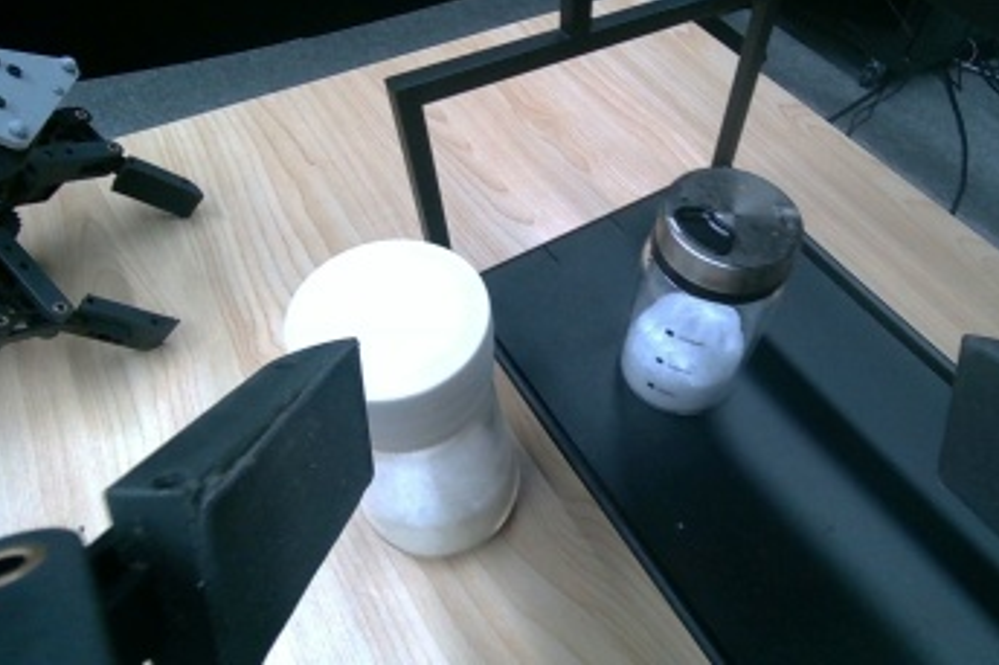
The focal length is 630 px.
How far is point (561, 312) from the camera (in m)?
0.339
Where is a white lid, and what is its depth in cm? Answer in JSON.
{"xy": [399, 294], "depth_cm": 17.7}
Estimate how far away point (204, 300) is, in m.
0.347
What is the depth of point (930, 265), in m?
0.392
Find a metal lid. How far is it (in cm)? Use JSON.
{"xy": [727, 230], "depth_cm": 23.0}
